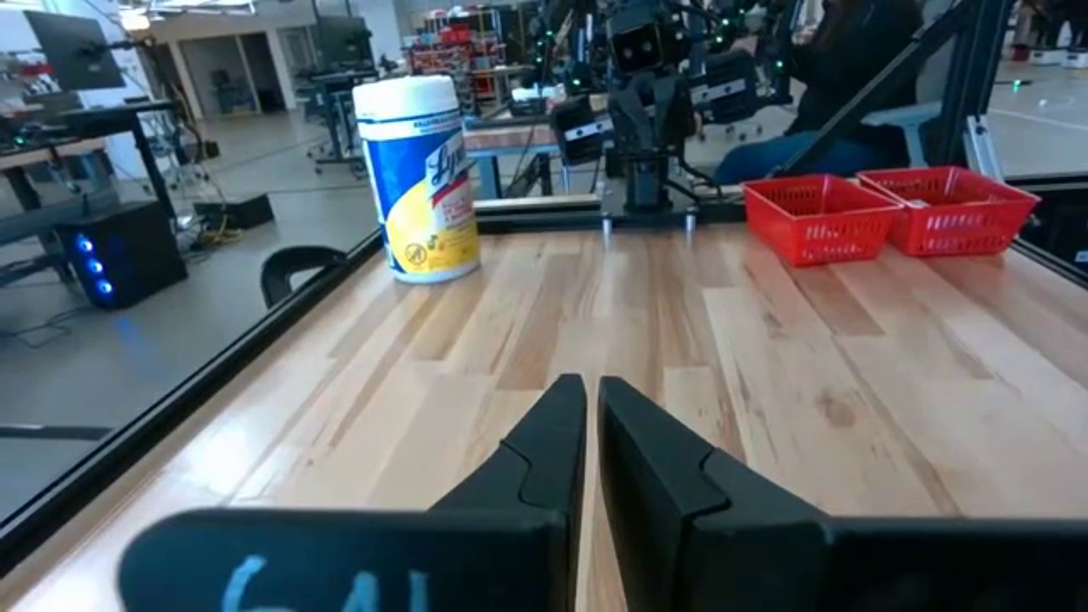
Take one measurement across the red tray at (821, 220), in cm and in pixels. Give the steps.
True span ~ 15.0 cm
Edge pixels: (751, 226), (898, 211)
Span in pixels = sqrt((898 - 751)**2 + (226 - 211)**2) = 148 px
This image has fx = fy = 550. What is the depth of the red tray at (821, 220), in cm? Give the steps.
Distance = focal length * true span / span in pixels = 550 * 15.0 / 148 = 55.7 cm
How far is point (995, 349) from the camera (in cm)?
39.3
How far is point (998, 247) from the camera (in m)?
0.54
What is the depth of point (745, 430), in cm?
34.3
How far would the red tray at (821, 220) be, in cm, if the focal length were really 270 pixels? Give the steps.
Distance = focal length * true span / span in pixels = 270 * 15.0 / 148 = 27.4 cm
